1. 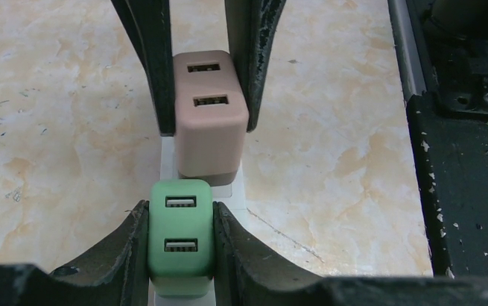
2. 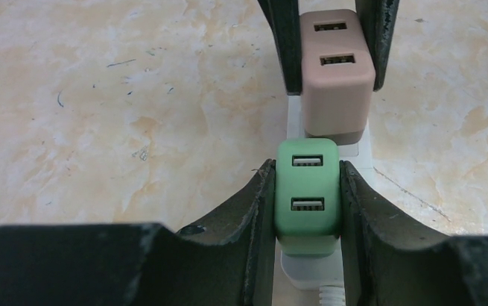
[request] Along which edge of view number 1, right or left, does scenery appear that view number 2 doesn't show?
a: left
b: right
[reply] b
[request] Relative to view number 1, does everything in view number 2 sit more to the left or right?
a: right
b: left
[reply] a
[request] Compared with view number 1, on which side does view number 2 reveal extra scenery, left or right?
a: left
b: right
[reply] a
